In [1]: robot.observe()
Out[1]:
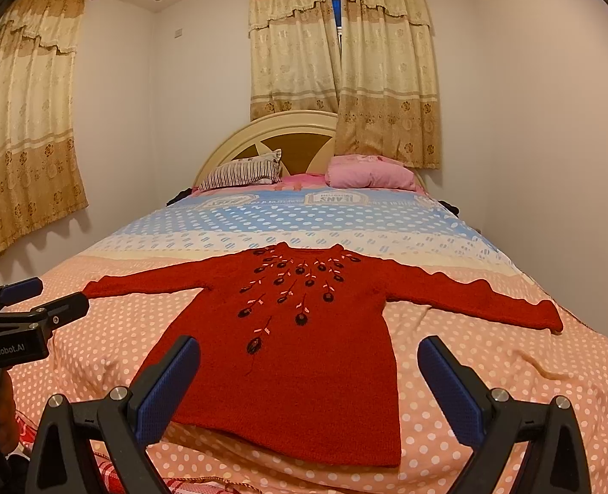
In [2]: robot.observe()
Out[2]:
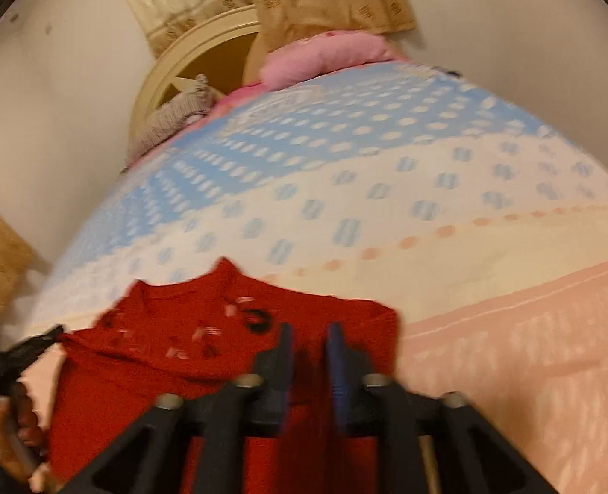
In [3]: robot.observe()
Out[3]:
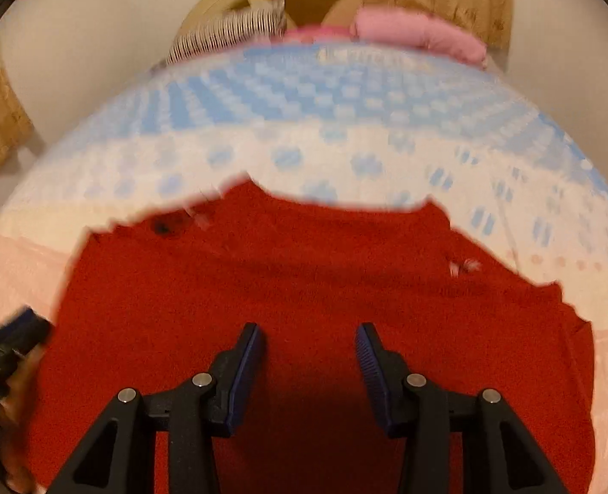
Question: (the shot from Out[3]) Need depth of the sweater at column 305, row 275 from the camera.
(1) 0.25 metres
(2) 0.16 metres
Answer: 2

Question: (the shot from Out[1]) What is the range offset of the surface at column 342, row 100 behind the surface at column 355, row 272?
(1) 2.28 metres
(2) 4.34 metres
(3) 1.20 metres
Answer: 3

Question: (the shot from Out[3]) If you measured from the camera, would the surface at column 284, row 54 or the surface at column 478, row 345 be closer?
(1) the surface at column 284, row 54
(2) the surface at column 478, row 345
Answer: 2

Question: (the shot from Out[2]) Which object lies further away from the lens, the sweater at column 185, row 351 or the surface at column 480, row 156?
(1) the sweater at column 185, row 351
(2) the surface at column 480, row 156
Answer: 2

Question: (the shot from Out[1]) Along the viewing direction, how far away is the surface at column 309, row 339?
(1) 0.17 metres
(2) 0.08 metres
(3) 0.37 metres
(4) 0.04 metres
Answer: 3

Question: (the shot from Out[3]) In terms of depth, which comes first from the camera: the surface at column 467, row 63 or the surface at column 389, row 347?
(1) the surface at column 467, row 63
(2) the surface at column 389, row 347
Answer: 2

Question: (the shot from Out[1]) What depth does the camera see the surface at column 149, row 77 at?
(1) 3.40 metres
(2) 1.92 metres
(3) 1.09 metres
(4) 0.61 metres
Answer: 2

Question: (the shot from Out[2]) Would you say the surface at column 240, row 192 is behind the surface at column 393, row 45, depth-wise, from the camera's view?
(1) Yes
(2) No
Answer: 2

